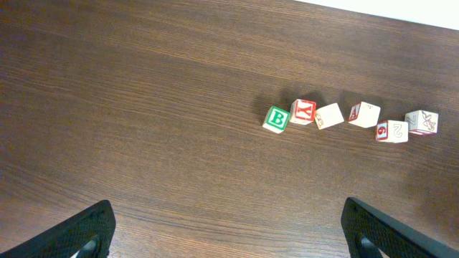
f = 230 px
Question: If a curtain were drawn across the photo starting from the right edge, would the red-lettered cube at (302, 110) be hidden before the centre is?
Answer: Yes

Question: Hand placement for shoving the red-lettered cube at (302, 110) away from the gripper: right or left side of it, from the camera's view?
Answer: Left

